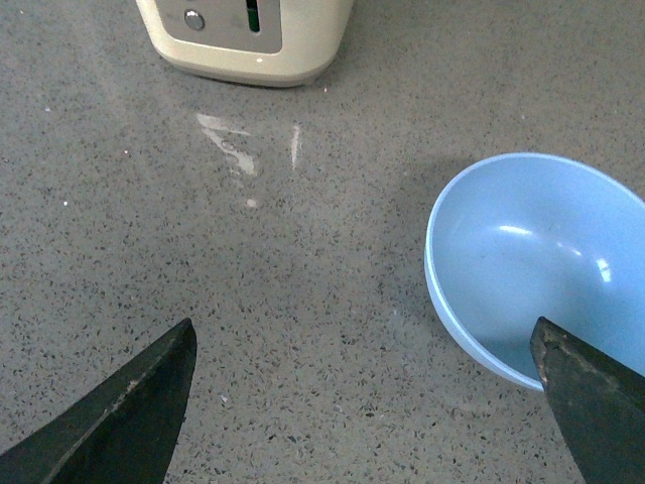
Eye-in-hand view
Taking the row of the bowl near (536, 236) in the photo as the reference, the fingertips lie below it.
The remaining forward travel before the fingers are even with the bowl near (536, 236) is 14.5 cm.
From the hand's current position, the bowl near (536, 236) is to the right.
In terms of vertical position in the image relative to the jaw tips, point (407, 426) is further down.
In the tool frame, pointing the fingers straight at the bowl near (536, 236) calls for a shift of 12.7 cm to the right and 5.1 cm down.
